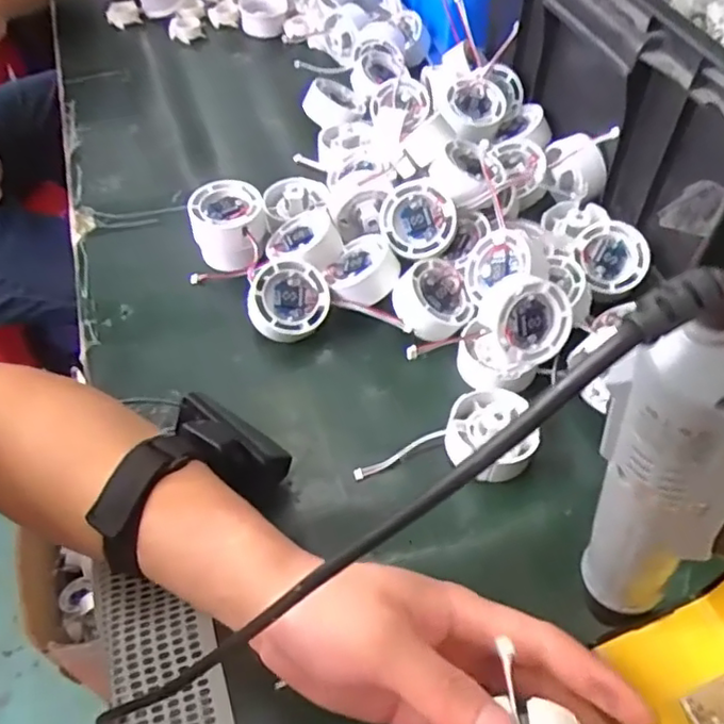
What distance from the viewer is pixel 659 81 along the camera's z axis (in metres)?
0.443

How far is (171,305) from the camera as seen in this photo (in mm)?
490

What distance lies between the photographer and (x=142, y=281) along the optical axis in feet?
1.665

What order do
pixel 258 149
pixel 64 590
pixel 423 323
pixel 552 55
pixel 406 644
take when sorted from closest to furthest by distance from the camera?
1. pixel 406 644
2. pixel 423 323
3. pixel 552 55
4. pixel 258 149
5. pixel 64 590

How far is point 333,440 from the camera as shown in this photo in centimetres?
42.0

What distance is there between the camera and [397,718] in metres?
0.291

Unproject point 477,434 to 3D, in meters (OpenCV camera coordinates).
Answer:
(0.071, 0.045, 0.408)

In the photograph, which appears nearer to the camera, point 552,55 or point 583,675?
point 583,675

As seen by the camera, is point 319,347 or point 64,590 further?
point 64,590

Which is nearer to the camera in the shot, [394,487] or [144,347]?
[394,487]

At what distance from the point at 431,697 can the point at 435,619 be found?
32 millimetres

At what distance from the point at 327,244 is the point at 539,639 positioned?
306 millimetres

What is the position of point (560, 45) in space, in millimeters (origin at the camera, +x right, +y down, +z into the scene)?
(164, -262, 545)

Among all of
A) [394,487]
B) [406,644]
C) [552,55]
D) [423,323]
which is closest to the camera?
[406,644]

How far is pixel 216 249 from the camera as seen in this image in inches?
19.36

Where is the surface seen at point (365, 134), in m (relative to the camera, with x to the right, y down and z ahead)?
(0.003, -0.195, 0.566)

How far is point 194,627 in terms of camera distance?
331 mm

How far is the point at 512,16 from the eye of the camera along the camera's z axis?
57.2cm

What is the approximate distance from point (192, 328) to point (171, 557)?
20.4 cm

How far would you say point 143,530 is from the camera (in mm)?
309

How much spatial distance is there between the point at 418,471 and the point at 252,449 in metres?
0.107

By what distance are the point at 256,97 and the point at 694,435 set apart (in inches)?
28.03

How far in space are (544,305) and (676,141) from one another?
0.152 meters
